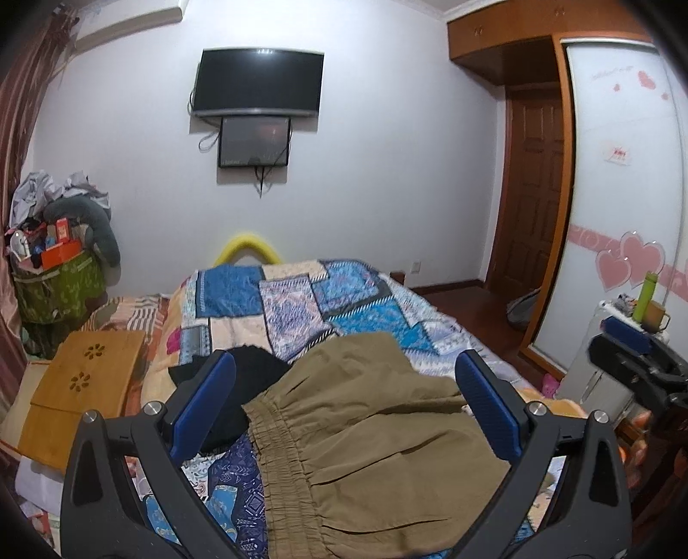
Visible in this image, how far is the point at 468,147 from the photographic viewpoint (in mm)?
1822

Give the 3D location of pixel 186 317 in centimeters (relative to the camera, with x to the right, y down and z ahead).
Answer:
(-43.8, 11.0, 63.1)

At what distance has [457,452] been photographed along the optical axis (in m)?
0.263

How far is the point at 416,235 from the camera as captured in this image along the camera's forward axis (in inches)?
75.61

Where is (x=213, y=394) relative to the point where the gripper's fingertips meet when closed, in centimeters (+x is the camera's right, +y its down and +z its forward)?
(-4.9, 0.9, -4.8)

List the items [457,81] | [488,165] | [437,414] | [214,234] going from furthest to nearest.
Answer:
[488,165]
[457,81]
[214,234]
[437,414]

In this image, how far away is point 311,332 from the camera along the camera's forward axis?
639 mm

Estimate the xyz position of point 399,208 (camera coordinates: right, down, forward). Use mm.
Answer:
(383, -484, 1781)

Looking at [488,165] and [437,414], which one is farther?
[488,165]

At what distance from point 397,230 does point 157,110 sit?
1775mm

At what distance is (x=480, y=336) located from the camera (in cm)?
157.1

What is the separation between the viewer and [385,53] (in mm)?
1295

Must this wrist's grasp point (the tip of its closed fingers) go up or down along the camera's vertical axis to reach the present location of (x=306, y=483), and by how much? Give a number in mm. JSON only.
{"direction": "down", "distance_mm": 179}

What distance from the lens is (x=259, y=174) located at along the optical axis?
135.8 centimetres

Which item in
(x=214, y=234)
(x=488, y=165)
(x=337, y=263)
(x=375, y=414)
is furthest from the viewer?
(x=488, y=165)

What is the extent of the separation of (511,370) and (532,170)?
1.939 metres

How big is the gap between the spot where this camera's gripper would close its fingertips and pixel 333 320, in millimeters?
628

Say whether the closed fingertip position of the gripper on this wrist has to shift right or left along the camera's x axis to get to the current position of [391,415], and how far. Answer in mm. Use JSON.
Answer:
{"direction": "right", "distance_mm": 67}

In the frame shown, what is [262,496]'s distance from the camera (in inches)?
8.33

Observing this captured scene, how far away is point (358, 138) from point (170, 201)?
3.906ft

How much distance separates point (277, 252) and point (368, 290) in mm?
920

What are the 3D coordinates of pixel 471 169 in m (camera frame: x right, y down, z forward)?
(1.067, -0.908, 1.912)

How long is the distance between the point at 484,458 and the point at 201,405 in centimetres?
35.0

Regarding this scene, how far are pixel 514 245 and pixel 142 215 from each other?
108.79 inches

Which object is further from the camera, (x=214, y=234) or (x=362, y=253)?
(x=362, y=253)

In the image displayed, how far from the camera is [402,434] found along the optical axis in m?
0.282

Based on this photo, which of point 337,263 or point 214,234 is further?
point 214,234
